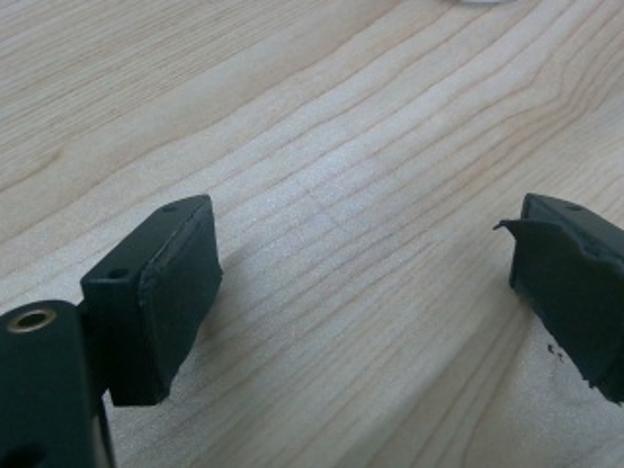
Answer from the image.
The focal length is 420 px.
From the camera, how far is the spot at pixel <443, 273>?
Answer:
4.3 inches.
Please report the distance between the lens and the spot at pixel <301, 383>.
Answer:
4.0 inches.
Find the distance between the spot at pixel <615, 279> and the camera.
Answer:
2.6 inches.
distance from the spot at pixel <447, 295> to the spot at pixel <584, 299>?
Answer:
1.5 inches.
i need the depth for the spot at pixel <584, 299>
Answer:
2.9 inches.
